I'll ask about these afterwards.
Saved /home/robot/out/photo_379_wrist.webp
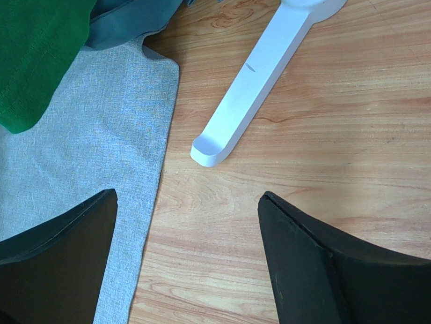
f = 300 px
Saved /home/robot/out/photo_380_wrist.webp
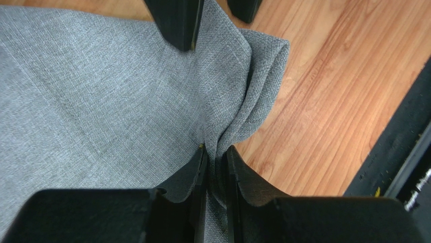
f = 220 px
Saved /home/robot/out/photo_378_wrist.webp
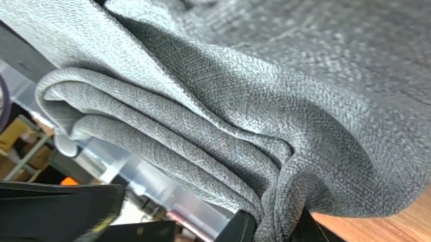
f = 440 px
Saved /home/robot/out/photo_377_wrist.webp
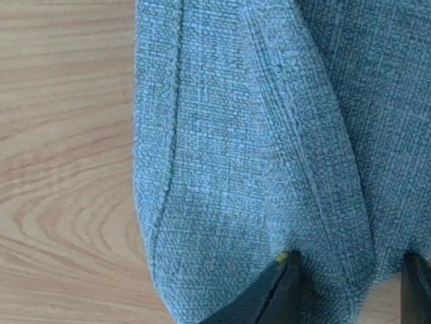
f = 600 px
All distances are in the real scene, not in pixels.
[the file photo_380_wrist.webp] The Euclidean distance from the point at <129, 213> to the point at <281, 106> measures 13.9 cm.
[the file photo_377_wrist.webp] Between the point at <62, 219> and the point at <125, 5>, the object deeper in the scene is the point at <62, 219>.
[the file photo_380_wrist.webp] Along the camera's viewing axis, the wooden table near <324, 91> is 15.5 cm out.
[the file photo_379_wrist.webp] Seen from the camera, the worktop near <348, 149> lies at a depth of 26.0 cm.
